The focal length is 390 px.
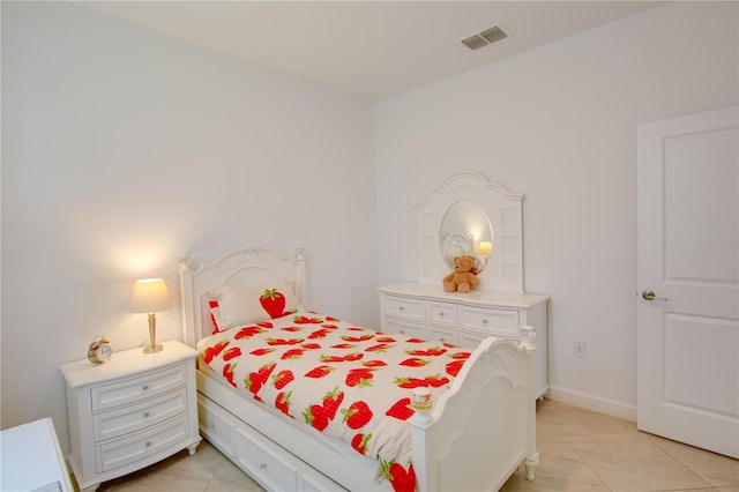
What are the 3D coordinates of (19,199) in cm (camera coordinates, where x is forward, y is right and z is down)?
(213, -192, -26)

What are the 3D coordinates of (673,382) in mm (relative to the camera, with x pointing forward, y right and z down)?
(2404, 1882, 847)

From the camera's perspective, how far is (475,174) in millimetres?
3377

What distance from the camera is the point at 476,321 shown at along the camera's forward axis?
298 centimetres

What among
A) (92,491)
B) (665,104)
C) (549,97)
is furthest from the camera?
(549,97)

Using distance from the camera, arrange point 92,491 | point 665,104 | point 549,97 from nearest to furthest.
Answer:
point 92,491, point 665,104, point 549,97

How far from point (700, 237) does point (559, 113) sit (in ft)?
4.13

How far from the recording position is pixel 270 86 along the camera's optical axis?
130 inches

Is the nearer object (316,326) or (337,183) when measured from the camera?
(316,326)

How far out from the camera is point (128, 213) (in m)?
2.53

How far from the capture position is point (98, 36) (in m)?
2.42

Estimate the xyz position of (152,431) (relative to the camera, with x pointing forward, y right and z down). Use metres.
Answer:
(2.19, -1.22, 1.05)

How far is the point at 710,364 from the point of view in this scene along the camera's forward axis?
229 centimetres

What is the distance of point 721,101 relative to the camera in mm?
2309

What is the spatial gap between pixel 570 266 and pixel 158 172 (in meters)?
3.06

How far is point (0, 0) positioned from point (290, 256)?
7.63ft

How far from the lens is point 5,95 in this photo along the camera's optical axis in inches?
82.5

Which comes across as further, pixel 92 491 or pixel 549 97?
pixel 549 97

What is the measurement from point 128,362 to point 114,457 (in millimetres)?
493

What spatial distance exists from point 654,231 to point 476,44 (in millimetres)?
1801

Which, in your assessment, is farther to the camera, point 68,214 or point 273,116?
point 273,116

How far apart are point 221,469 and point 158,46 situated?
108 inches

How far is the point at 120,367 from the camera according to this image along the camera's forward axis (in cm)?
216
